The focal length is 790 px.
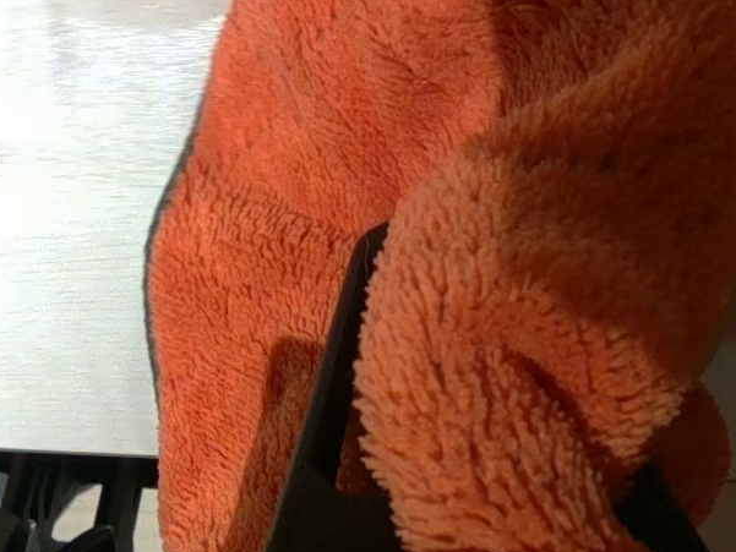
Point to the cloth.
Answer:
(458, 87)

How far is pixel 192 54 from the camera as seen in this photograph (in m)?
0.16

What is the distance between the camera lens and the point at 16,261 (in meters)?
0.18

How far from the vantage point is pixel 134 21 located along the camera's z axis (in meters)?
0.16

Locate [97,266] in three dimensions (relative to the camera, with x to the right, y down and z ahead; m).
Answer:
(-0.061, -0.002, 0.179)

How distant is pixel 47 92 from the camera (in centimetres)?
16.7

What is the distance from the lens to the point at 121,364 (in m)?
0.19

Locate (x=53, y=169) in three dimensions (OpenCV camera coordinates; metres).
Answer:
(-0.068, -0.023, 0.173)

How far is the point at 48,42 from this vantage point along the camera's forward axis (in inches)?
6.45

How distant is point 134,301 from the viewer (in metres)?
0.18

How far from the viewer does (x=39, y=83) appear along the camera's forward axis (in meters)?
0.17
